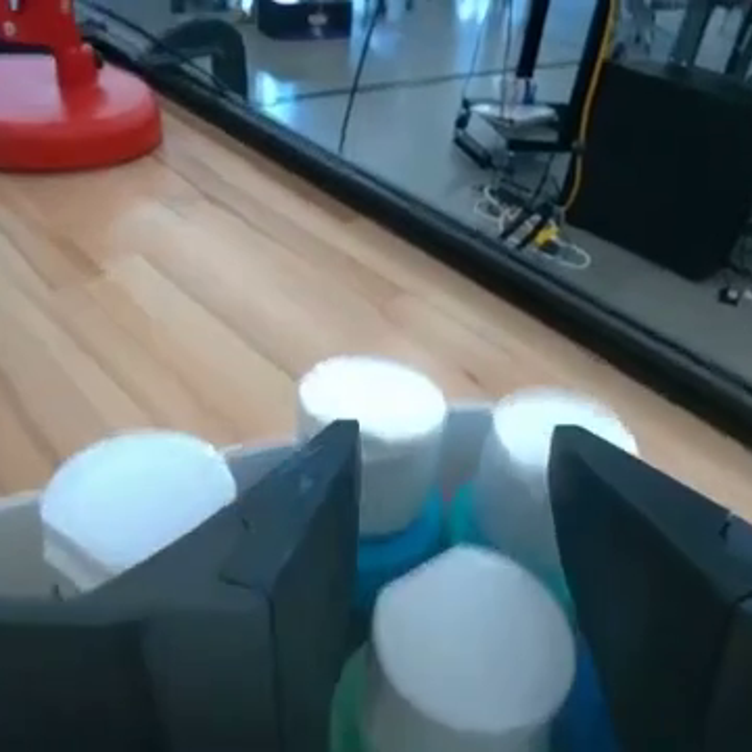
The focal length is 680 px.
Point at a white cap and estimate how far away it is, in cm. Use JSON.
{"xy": [460, 625], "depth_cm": 8.6}
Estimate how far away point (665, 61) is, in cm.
223.2
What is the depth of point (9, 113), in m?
0.40
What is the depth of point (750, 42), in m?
2.27
